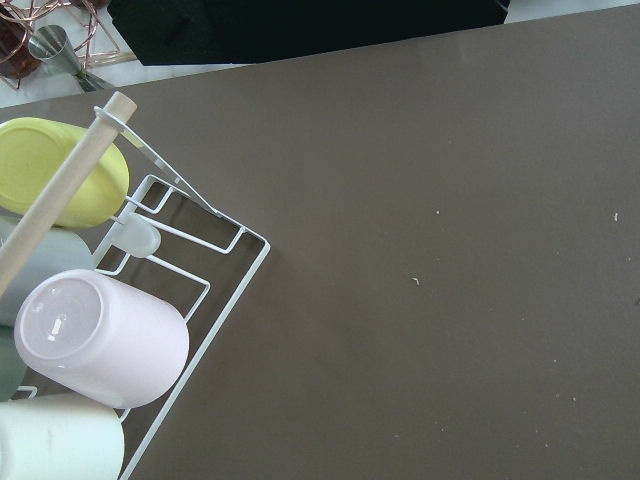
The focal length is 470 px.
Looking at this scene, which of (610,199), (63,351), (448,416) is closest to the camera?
(63,351)

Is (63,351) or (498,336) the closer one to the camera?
(63,351)

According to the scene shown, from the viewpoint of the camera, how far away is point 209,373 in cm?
38.5

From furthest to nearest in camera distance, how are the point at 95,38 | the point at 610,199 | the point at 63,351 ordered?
1. the point at 95,38
2. the point at 610,199
3. the point at 63,351

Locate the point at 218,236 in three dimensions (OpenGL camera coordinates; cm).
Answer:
(-9.1, 0.5, -41.3)

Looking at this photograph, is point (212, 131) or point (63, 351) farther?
point (212, 131)

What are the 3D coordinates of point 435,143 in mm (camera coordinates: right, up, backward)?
(104, 89, -420)

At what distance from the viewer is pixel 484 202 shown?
40.2 centimetres

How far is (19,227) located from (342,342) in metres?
0.242

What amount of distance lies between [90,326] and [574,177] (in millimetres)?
387

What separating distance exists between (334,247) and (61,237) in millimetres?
208

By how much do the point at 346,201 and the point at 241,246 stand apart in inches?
3.97

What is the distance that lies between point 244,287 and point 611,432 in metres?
0.308

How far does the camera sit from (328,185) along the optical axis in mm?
418

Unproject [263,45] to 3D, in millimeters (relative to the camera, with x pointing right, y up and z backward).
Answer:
(-62, 213, -503)

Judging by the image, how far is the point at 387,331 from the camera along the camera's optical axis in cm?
38.2

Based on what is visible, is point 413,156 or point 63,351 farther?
point 413,156

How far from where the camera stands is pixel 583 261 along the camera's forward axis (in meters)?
0.383

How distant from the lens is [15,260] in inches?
9.45

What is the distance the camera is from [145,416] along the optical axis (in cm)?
37.9

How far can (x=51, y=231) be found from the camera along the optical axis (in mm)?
312

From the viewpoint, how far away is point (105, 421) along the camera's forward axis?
0.290 metres

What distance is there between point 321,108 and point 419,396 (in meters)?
0.269
